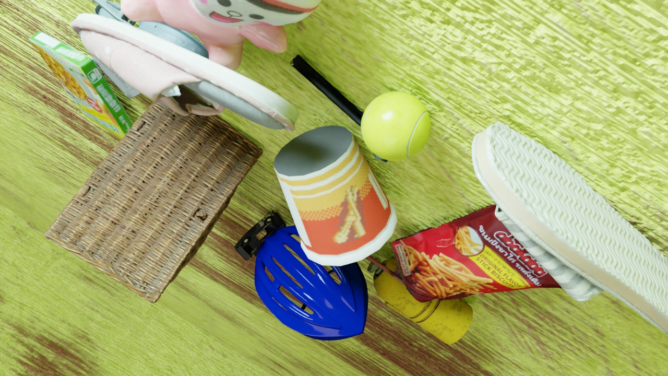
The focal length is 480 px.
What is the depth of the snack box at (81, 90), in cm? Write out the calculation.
Edges: (42, 32), (120, 137)
Real size ≈ 20.7 cm
Size in pixels = √((120 − 42)² + (137 − 32)²) = 131 px
Depth = focal length × real size / size in pixels = 480 × 20.7 / 131 = 75.8 cm
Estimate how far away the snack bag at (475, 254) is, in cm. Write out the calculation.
Edges: (408, 289), (550, 274)
Real size ≈ 17.8 cm
Size in pixels = √((550 − 408)² + (289 − 274)²) = 143 px
Depth = focal length × real size / size in pixels = 480 × 17.8 / 143 = 59.7 cm
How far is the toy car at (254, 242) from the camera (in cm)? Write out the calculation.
Edges: (239, 253), (279, 215)
Real size ≈ 9.6 cm
Size in pixels = √((279 − 239)² + (253 − 215)²) = 55 px
Depth = focal length × real size / size in pixels = 480 × 9.6 / 55 = 83.8 cm
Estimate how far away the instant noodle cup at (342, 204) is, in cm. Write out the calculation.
Edges: (302, 133), (365, 258)
Real size ≈ 16.4 cm
Size in pixels = √((365 − 302)² + (258 − 133)²) = 140 px
Depth = focal length × real size / size in pixels = 480 × 16.4 / 140 = 56.2 cm
